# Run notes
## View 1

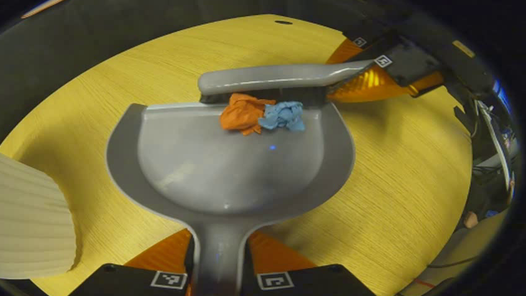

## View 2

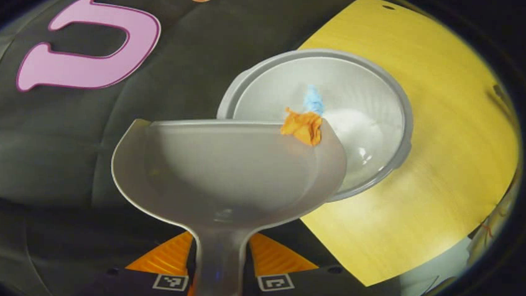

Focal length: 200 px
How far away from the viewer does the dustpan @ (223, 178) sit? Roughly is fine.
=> Roughly 15 centimetres from the viewpoint.
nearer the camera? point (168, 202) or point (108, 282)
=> That's point (108, 282).
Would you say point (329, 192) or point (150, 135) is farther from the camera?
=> It would be point (150, 135).
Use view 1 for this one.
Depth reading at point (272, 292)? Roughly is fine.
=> Around 6 centimetres.
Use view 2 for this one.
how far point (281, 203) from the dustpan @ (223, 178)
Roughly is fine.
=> Just about 5 centimetres.
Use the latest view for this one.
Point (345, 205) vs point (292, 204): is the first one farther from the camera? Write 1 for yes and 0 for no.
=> 1
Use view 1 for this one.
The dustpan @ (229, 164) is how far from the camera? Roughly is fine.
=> 16 centimetres.
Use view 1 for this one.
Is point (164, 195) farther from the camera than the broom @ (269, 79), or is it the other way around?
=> The broom @ (269, 79) lies farther out.
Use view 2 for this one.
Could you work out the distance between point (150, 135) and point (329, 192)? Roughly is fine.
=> About 16 centimetres, straight-line.
